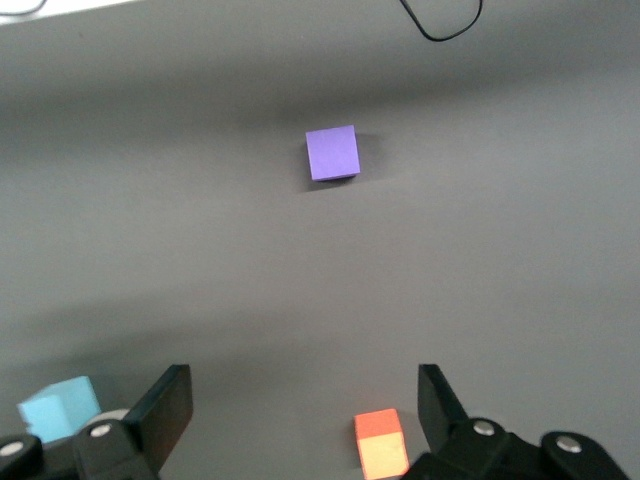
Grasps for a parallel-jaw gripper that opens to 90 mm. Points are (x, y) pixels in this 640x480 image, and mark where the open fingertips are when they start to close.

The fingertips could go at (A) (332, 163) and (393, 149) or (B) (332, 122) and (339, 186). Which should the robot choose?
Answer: B

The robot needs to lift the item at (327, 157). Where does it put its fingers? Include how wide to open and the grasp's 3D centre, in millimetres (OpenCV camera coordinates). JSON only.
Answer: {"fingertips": [[302, 160], [363, 150]], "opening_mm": 81, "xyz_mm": [13, -114, 512]}

